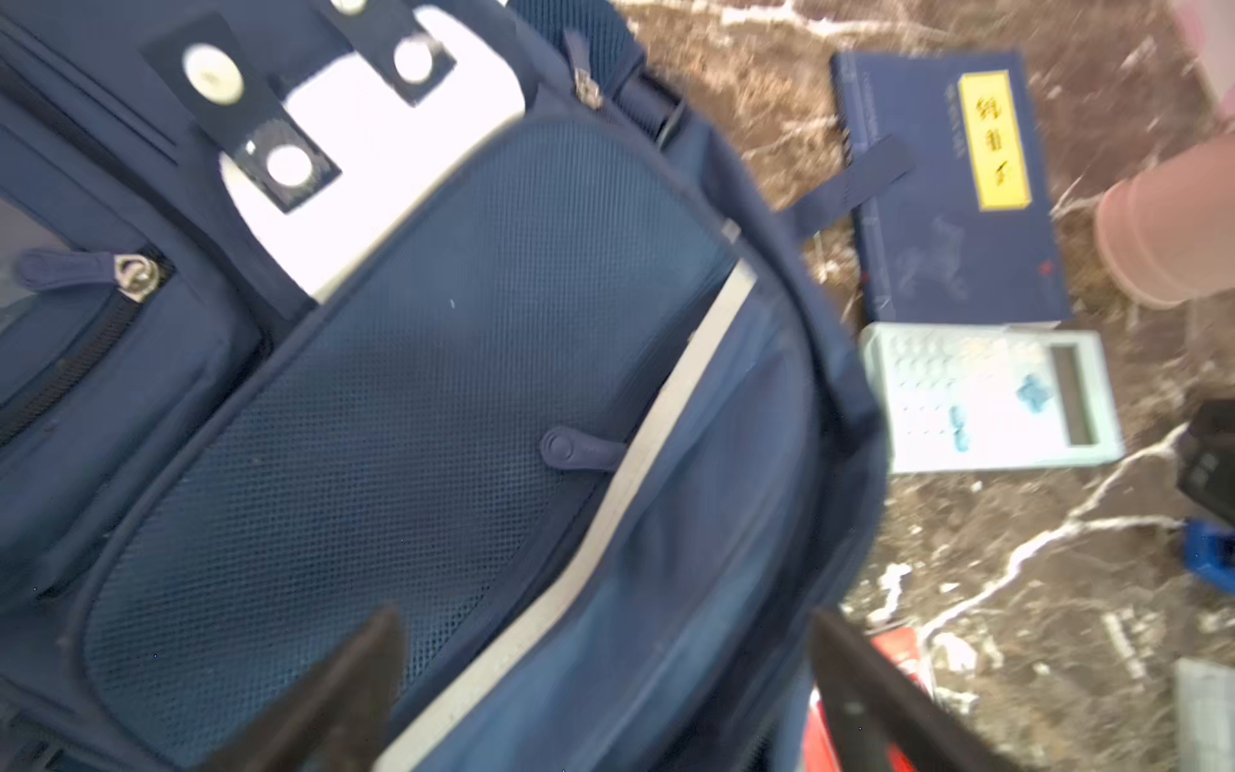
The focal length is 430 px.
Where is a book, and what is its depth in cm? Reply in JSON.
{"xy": [958, 253], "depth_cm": 27.9}
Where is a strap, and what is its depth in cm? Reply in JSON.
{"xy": [885, 162], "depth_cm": 28.4}
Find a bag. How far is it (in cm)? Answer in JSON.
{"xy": [555, 443], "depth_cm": 16.0}
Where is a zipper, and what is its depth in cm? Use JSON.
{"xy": [148, 271], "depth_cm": 14.8}
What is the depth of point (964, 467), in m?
0.25
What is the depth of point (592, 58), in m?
0.21
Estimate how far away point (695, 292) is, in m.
0.18
